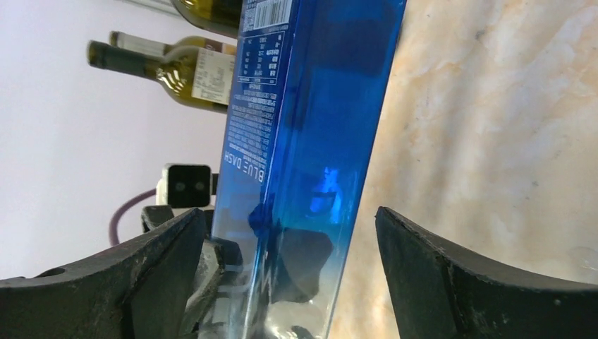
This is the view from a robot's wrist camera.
**i need the depth for the point at x=312, y=116
a. 127 mm b. 203 mm c. 50 mm d. 79 mm**
a. 127 mm

**How far off is the point at x=261, y=65 from whoever took this picture?
a. 37 mm b. 134 mm c. 256 mm d. 70 mm**
b. 134 mm

**What distance separates the point at x=391, y=177 from the camera?
a. 150 mm b. 81 mm c. 44 mm d. 277 mm**
d. 277 mm

**Checking: how far is the point at x=261, y=65 from the point at x=391, y=177?
a. 376 mm b. 182 mm**
b. 182 mm

**What's the camera's distance to the point at x=130, y=263?
a. 82 mm b. 146 mm**
a. 82 mm

